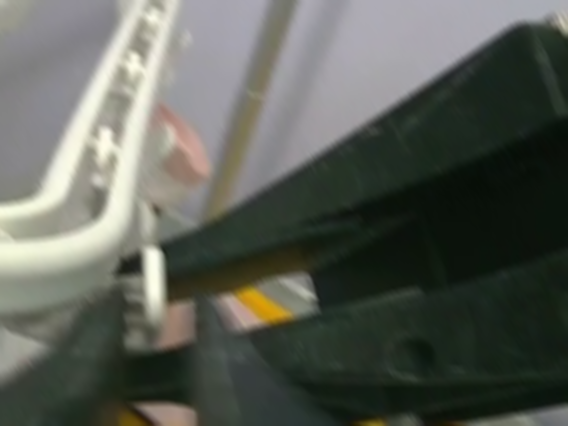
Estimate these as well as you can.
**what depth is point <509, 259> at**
16.8 centimeters

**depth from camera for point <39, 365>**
10.1 centimeters

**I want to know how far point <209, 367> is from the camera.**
10.3 centimeters

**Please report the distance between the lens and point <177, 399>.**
16.9 centimeters

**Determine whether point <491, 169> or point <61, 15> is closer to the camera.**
Point <491, 169>

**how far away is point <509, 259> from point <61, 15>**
69.3 centimeters

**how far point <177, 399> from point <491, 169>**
8.1 centimeters

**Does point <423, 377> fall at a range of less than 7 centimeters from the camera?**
No

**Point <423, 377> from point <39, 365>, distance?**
8.0 centimeters

